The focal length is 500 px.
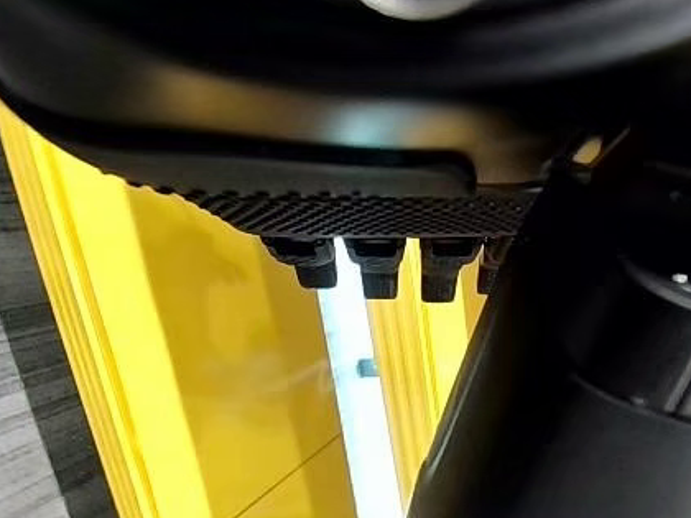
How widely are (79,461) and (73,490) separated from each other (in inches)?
1.66

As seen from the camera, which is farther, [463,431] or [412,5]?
[463,431]

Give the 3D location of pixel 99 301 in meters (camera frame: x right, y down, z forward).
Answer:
(-0.267, 0.051, 0.596)

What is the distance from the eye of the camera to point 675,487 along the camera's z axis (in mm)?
59

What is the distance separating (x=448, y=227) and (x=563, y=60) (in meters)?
0.047

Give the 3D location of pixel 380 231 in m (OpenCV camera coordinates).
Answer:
(0.007, -0.005, 0.099)

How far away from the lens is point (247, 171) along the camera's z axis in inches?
2.85

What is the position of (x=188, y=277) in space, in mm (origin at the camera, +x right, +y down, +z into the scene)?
(-206, 28, 708)

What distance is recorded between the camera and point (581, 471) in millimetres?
63

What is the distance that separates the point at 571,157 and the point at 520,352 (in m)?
0.026

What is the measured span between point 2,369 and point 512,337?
791 mm

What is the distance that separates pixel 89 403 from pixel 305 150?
0.631 metres

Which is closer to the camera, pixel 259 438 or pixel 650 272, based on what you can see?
pixel 650 272

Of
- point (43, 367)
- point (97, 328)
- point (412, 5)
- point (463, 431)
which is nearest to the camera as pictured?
point (412, 5)

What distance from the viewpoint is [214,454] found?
0.715 metres

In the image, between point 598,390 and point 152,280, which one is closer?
point 598,390

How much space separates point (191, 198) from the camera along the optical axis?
0.271 feet

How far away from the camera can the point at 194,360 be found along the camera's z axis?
0.701 m

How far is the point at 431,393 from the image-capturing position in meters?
0.414

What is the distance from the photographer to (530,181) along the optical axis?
0.067m

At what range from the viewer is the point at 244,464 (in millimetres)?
767

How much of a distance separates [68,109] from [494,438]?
6.8cm

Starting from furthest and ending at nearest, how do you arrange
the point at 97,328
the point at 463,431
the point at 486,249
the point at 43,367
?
the point at 43,367 > the point at 97,328 > the point at 486,249 > the point at 463,431
